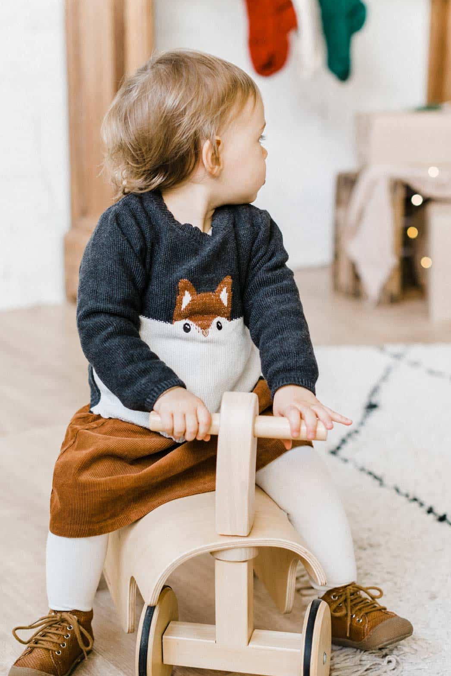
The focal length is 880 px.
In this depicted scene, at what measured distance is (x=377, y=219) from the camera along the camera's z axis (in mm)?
2340

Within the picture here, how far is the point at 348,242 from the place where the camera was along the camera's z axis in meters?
2.44

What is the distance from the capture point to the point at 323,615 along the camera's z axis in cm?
80

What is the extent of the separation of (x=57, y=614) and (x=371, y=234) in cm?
168

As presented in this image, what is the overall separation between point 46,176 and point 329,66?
0.88m

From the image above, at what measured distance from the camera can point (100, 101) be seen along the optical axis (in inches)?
86.7

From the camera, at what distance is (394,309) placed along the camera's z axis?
7.73 feet

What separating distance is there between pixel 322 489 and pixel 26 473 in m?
0.60

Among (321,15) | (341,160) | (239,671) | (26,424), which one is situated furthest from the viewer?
(341,160)

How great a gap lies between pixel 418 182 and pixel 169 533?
5.54 feet

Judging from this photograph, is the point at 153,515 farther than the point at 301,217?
No

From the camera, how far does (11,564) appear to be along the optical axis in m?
1.08

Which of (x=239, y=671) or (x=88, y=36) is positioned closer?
(x=239, y=671)

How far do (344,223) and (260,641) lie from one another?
1797 mm

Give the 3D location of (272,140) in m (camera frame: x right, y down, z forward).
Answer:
(0.15, -0.62, 2.73)

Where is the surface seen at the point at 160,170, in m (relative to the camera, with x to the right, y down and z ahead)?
(-0.07, -0.17, 0.90)

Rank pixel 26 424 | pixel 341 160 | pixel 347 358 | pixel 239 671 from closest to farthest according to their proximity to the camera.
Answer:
1. pixel 239 671
2. pixel 26 424
3. pixel 347 358
4. pixel 341 160

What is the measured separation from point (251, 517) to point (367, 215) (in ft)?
5.59

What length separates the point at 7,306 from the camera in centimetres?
236

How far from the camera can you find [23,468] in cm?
135

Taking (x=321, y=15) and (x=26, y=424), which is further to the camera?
(x=321, y=15)

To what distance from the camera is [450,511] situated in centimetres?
119

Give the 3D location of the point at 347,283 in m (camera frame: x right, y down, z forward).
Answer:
(0.35, -0.16, 2.49)
